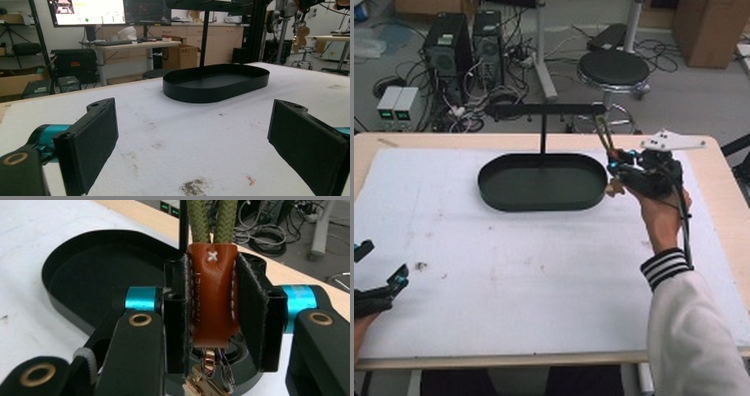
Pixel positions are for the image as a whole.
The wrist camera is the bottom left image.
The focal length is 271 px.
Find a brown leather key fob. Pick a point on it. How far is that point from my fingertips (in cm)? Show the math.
Where the fingertips would meet: pixel (205, 282), depth ≈ 11.2 cm
Brown leather key fob: pixel (214, 298), depth ≈ 10.1 cm
Ahead = object depth − fingertip depth = 10.1 − 11.2 = -1.1 cm
Right of the fingertips ≈ 0.2 cm
Down from the fingertips ≈ 0.5 cm
Straight-line distance = √(ahead² + right² + down²) = √((-1.1)² + 0.2² + 0.5²) = 1.2 cm
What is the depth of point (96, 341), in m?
0.07
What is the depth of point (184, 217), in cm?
29.9
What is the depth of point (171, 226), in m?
0.48
